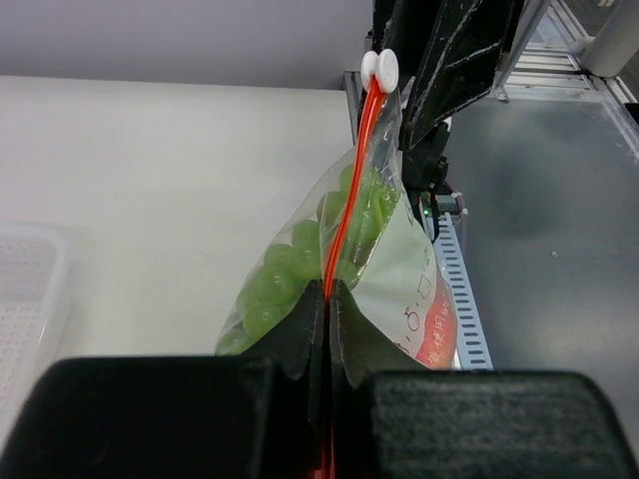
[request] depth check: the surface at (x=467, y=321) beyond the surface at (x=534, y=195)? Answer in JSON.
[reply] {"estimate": false}
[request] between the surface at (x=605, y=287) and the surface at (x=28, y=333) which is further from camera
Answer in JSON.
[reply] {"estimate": "surface at (x=605, y=287)"}
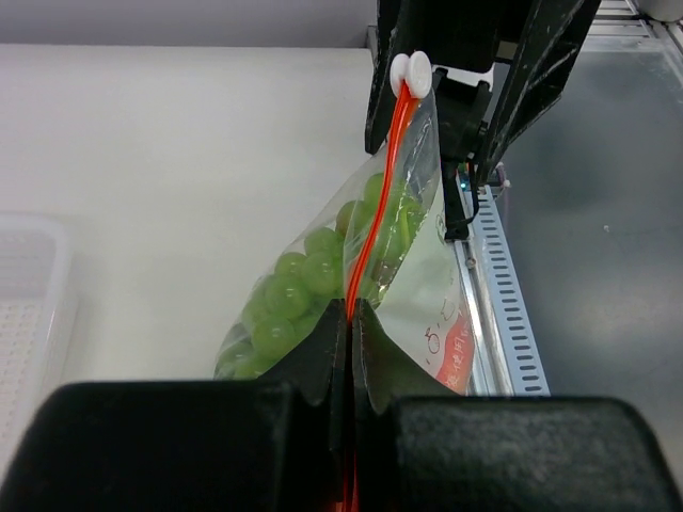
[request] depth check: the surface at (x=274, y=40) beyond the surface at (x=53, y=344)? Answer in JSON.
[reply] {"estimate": true}
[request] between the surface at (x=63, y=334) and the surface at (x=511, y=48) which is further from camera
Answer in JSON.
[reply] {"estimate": "surface at (x=63, y=334)"}
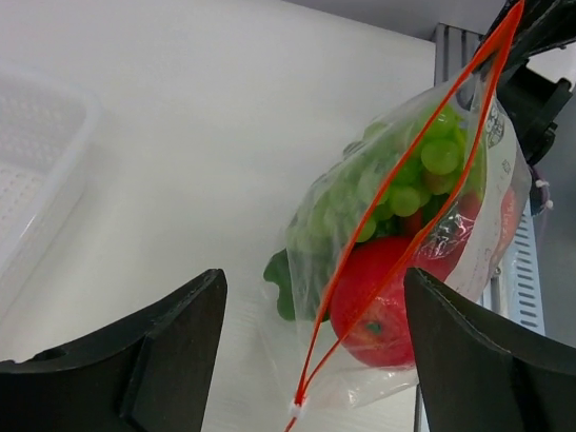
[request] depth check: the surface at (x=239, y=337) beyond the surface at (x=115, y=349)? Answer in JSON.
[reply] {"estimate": true}
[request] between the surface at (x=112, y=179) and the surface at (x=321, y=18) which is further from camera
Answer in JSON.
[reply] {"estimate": "surface at (x=321, y=18)"}
